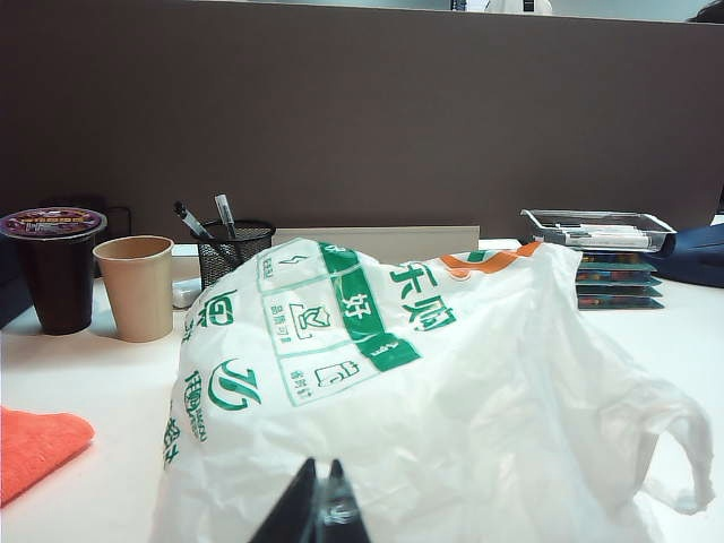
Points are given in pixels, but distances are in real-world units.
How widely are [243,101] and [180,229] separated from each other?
20.4 cm

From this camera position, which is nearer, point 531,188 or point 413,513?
point 413,513

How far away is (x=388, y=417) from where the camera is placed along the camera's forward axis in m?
0.223

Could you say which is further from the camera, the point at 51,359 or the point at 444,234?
the point at 444,234

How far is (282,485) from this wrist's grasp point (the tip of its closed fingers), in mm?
125

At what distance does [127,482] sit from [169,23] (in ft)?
1.788

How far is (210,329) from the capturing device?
288mm

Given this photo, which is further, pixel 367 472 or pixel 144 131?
pixel 144 131

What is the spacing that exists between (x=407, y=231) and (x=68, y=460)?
51.5 centimetres

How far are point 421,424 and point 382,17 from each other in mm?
600

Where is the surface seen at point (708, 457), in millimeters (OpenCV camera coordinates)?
(165, 90, 251)

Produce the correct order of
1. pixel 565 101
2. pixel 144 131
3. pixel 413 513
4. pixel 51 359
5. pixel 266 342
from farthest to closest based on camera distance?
pixel 565 101 > pixel 144 131 > pixel 51 359 > pixel 266 342 > pixel 413 513

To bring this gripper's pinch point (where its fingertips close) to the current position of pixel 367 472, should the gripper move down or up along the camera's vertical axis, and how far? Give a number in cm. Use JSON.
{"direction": "down", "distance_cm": 4.3}

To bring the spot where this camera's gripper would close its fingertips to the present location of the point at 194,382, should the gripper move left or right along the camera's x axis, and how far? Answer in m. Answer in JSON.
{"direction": "left", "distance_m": 0.080}

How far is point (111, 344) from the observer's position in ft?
1.711

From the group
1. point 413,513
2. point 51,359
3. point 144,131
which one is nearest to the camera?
point 413,513

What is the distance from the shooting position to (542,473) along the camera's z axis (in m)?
0.270

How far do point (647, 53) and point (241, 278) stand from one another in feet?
2.306

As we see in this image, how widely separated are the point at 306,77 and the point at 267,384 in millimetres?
539

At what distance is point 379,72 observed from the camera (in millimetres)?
697

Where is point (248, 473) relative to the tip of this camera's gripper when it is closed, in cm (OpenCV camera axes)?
(-4.2, 4.5, 11.8)

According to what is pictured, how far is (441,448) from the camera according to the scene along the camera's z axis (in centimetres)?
22.6

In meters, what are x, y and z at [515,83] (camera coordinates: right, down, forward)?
(0.202, -0.267, 0.727)

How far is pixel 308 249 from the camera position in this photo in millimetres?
327

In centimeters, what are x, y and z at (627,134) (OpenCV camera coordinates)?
(38.6, -21.0, 78.0)

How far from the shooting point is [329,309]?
29.6 centimetres

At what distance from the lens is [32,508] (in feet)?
1.061
